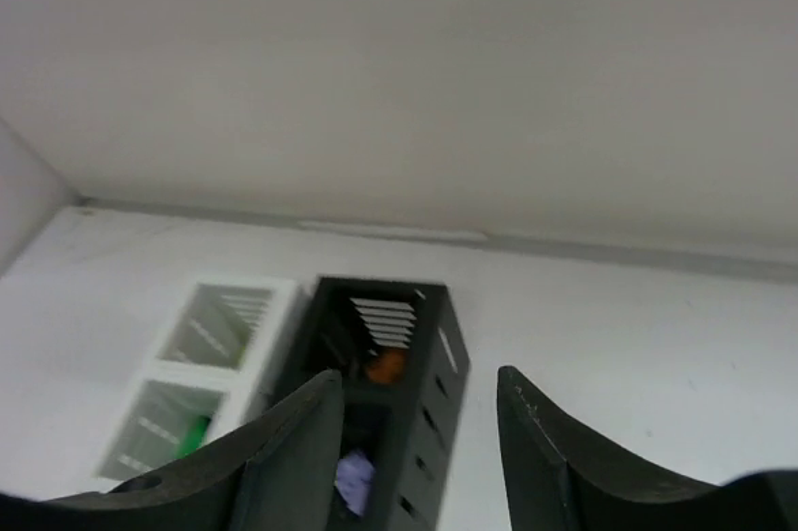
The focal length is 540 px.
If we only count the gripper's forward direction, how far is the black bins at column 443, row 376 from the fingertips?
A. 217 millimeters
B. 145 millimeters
B
